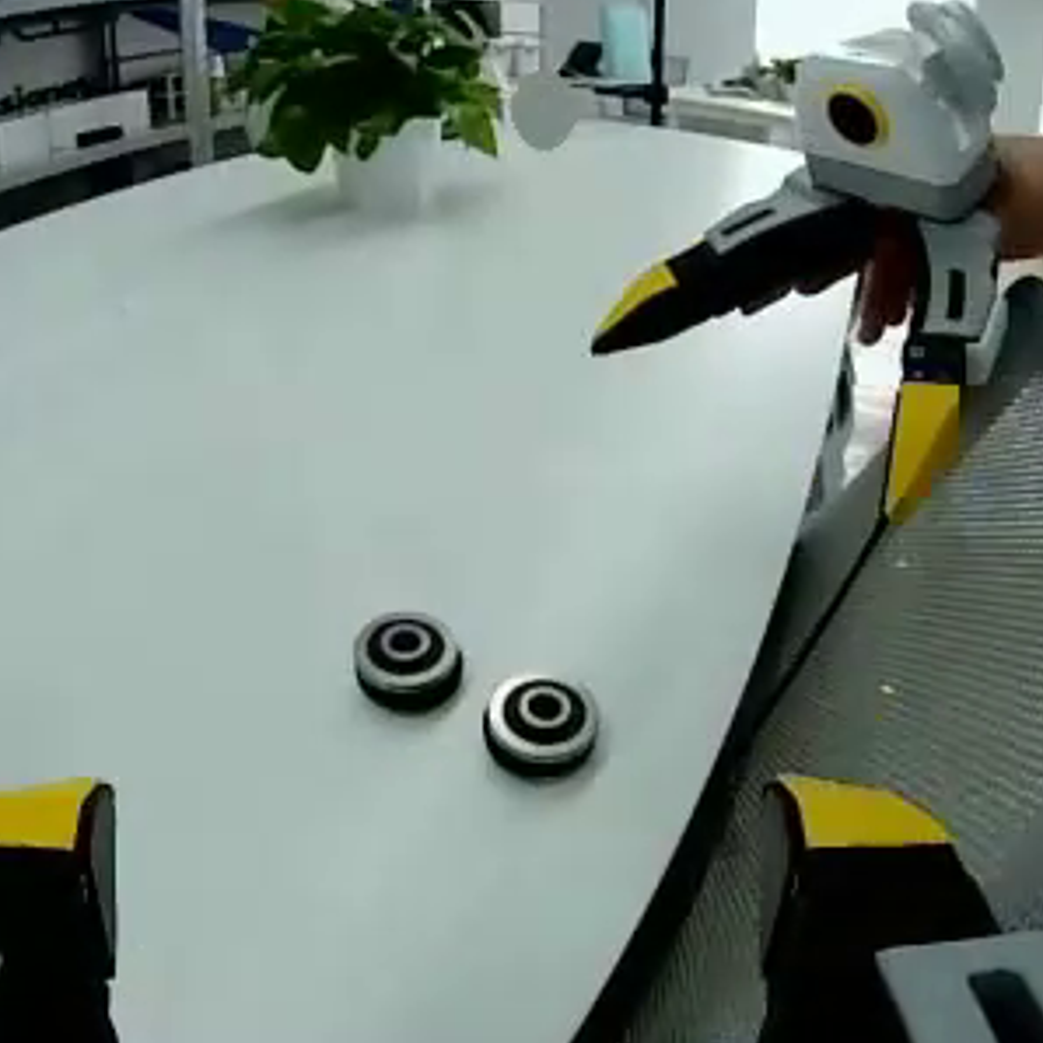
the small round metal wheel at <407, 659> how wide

4.2 cm

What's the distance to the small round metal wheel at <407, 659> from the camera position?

28.3 cm

